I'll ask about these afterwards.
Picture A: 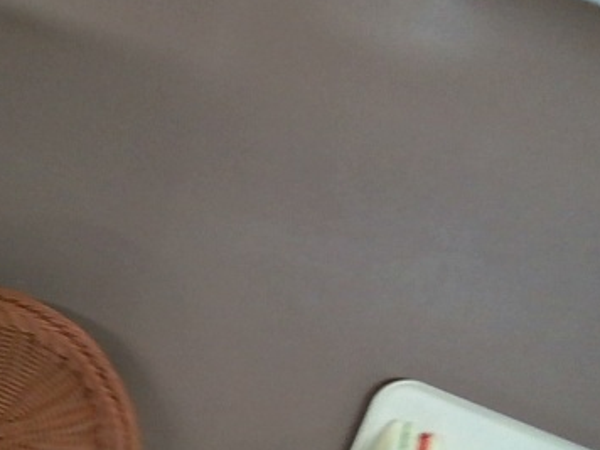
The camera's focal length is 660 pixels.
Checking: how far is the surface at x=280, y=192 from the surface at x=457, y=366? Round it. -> About 23 cm.
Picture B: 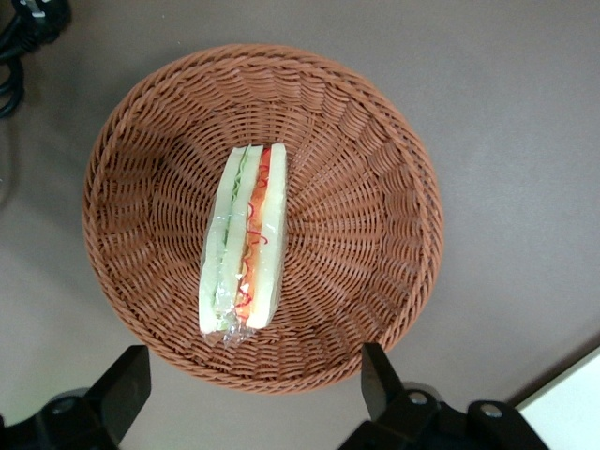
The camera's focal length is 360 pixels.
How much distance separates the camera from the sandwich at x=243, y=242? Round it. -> About 25 cm.
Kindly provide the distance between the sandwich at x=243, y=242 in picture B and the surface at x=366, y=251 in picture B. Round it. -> About 13 cm.
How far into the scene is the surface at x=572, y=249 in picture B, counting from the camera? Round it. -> About 33 cm.
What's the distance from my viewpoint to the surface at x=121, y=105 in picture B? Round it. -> About 27 cm.
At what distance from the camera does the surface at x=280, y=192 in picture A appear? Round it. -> About 60 cm.
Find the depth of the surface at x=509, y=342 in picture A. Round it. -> About 64 cm.
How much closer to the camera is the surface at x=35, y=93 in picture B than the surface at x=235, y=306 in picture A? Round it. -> 27 cm.
